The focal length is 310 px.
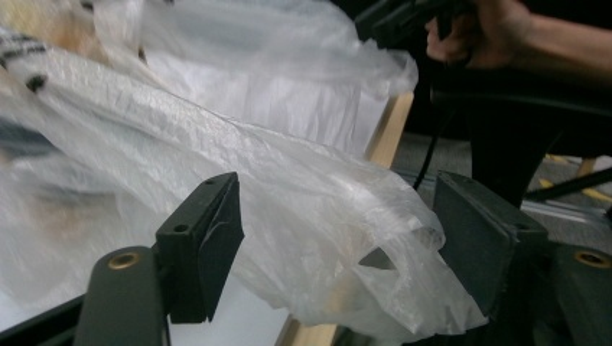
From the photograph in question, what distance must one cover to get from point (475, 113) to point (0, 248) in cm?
46.9

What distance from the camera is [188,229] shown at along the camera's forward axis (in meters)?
0.070

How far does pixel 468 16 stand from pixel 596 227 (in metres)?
1.419

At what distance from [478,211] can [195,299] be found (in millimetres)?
73

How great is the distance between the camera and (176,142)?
19.8cm

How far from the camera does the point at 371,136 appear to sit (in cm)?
36.9

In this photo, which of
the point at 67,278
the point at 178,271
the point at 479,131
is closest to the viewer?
the point at 178,271

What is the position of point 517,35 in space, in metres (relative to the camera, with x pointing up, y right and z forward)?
(0.135, 0.206, 0.303)

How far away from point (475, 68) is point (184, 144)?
326mm

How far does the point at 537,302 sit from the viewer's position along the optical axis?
0.065 metres

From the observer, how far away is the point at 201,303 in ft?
0.240

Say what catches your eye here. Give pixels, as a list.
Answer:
- bag (289,166)

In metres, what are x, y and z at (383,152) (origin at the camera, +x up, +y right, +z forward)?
(0.024, 0.087, 0.355)

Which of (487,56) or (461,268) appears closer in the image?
(461,268)

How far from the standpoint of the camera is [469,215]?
8.3 centimetres

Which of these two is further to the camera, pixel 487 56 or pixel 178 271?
pixel 487 56

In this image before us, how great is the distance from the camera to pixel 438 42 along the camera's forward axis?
32.3 cm

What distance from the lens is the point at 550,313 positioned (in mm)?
61
